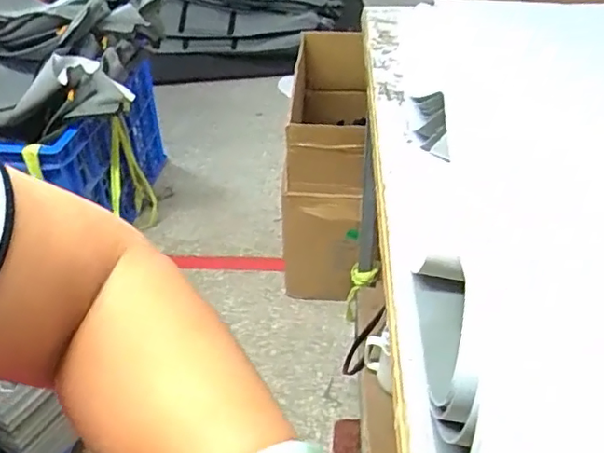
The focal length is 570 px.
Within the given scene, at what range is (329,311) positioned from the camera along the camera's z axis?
140.7cm

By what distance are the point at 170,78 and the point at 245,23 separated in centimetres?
47.6

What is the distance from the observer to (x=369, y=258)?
1304 mm

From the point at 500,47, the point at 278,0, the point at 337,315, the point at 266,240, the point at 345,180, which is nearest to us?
the point at 500,47

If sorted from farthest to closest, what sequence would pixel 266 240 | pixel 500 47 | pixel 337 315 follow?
pixel 266 240
pixel 337 315
pixel 500 47

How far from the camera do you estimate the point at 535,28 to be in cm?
95.5

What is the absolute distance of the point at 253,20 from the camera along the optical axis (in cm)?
266.2

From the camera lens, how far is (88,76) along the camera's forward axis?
3.985ft

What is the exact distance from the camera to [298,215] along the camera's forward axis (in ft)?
4.151

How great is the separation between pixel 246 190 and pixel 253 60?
34.11 inches

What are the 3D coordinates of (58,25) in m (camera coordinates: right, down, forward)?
(-0.570, -0.469, 1.317)

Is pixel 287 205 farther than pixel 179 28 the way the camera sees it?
No

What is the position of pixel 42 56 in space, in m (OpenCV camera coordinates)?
(-0.615, -0.403, 1.334)

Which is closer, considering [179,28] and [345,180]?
[345,180]

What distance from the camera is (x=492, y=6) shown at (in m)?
0.956

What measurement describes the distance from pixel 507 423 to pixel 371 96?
926 mm

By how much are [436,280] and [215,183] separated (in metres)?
1.470

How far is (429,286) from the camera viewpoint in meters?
0.408

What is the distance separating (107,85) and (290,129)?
0.421m

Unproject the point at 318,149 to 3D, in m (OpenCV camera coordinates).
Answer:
(0.033, -0.158, 1.175)

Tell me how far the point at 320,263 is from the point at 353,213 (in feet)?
0.607

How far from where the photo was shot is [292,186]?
4.039ft

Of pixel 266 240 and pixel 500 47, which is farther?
pixel 266 240
